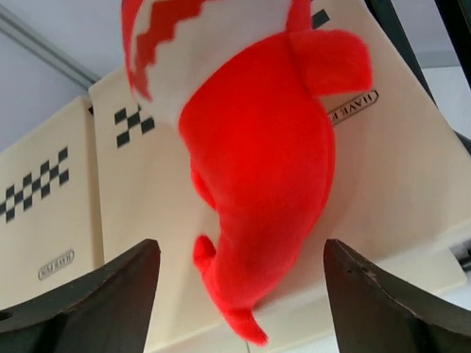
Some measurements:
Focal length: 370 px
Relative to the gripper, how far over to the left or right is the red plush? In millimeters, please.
Just about 5 millimetres left.
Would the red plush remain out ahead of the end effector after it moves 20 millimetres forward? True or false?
true
